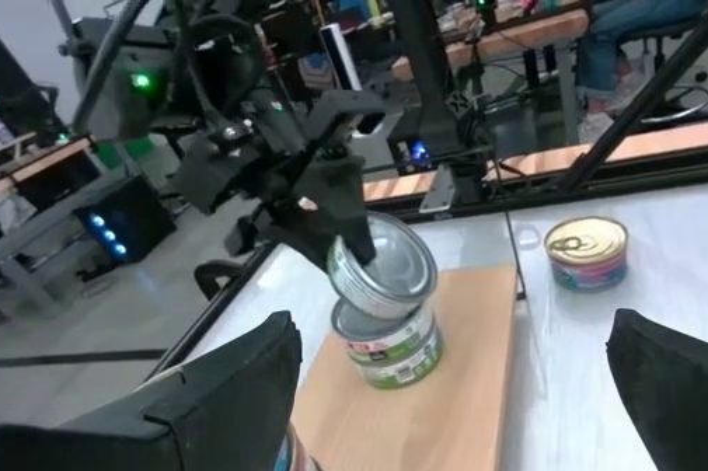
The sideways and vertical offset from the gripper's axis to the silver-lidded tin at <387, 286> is 3.0 cm to the left and 8.6 cm down.
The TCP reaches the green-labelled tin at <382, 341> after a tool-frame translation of 3.6 cm to the left, 13.8 cm down and 23.2 cm forward.
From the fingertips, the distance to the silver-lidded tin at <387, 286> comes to 24.4 cm.
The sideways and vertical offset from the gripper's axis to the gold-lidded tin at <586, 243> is 18.4 cm to the right and 10.3 cm down.
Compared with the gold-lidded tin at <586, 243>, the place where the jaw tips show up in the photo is lower.
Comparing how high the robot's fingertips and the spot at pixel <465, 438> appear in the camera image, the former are higher.
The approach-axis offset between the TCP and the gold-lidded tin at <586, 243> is 38.9 cm.
